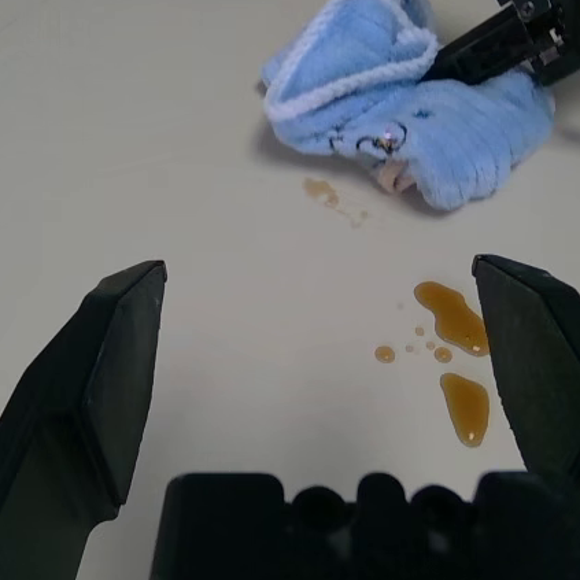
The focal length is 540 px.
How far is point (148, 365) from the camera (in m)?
0.111
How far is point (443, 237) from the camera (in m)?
0.303
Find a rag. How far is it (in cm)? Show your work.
Location: (348, 96)
Endpoints: (305, 29), (502, 184)
Apparent size = sqrt((502 - 305)**2 + (184 - 29)**2) = 251 px
Physical size ~ 14.8 cm
Depth = focal length * physical size / apparent size = 540 * 14.8 / 251 = 31.8 cm
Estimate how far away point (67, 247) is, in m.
0.302
